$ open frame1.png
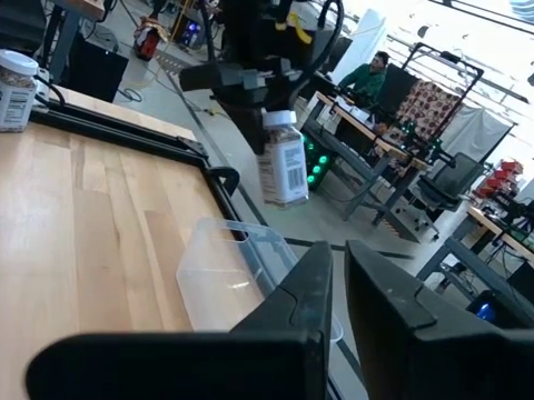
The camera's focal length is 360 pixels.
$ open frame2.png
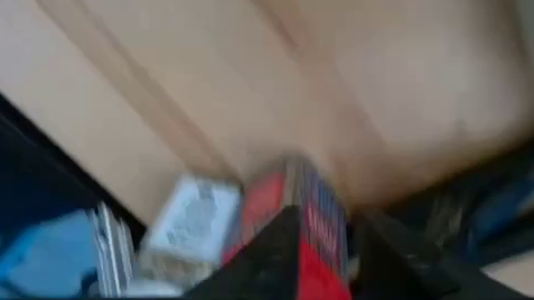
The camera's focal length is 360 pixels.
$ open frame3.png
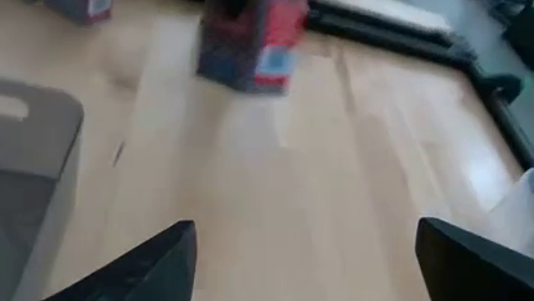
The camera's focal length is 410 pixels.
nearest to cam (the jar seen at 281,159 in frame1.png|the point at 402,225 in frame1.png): the jar seen at 281,159 in frame1.png
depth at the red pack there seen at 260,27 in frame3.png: 0.27 m
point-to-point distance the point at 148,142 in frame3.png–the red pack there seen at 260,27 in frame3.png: 0.16 m
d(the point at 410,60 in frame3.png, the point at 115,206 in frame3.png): 0.50 m
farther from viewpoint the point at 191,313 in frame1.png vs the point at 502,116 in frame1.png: the point at 502,116 in frame1.png
